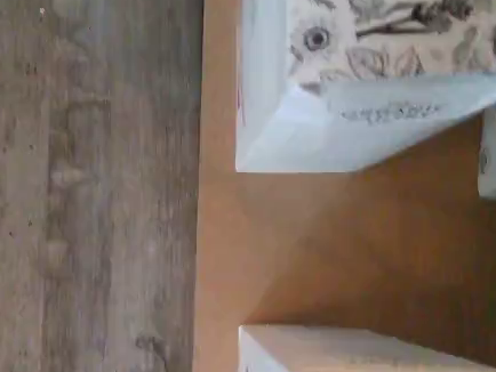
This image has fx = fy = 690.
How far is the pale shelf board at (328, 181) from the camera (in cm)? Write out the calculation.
Actual span ≈ 14.4 cm
Edges: (199, 181), (475, 181)
Span in the image = 475 − 199 = 276 px
Depth = focal length × actual span ÷ span in the image = 690 × 14.4 ÷ 276 = 36.0 cm
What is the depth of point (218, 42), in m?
0.370
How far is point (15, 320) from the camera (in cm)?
42.3
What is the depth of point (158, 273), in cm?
42.9
